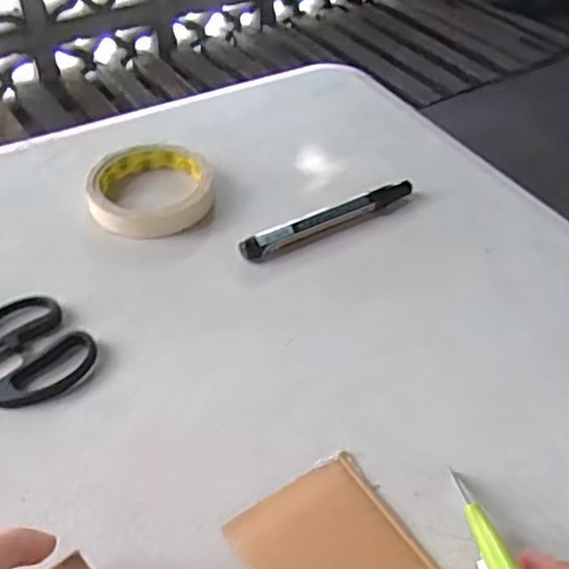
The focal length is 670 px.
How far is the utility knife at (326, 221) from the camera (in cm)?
48.7
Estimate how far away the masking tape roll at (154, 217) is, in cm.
50.7
